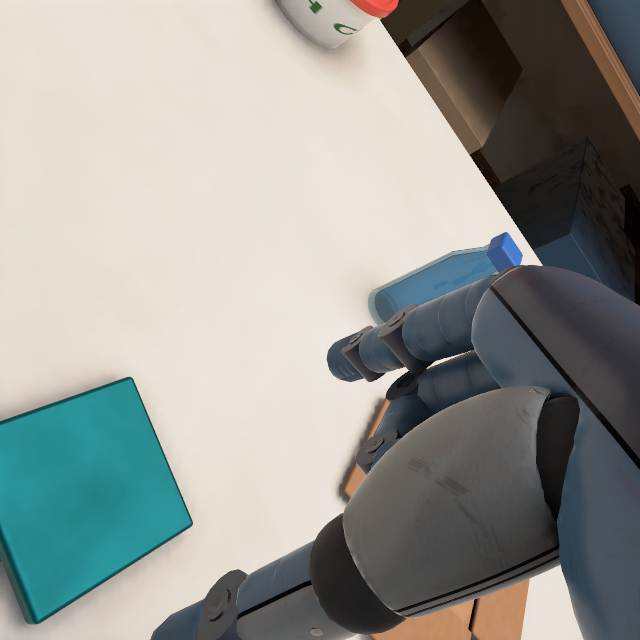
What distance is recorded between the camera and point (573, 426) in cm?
7.5

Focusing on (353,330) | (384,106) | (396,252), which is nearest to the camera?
(353,330)

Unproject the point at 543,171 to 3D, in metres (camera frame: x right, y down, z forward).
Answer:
(0.593, -0.394, 1.555)

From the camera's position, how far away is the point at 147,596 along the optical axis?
23.6cm

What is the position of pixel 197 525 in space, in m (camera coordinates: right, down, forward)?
(-0.055, 0.092, 0.262)

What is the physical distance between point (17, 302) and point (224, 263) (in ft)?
0.378

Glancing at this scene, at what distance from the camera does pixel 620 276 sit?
130.6cm

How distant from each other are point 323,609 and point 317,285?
29.3 centimetres

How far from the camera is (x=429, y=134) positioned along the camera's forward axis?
0.579 meters

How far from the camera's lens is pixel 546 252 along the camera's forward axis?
3.940 ft

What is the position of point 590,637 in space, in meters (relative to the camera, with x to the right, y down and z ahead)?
(0.030, 0.035, 0.065)

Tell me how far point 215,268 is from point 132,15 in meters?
0.161

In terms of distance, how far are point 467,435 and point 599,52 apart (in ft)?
3.292

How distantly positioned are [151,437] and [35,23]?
8.46 inches

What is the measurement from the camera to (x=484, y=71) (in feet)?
4.227

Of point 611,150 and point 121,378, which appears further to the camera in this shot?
point 611,150

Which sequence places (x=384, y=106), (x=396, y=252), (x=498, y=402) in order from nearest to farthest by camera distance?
(x=498, y=402) < (x=396, y=252) < (x=384, y=106)

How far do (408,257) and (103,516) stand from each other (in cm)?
31.6

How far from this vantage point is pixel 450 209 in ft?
1.819

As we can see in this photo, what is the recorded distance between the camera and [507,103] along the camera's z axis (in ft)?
6.131

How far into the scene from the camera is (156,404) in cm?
26.8

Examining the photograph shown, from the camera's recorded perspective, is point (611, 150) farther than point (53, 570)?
Yes

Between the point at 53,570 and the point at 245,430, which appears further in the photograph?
the point at 245,430
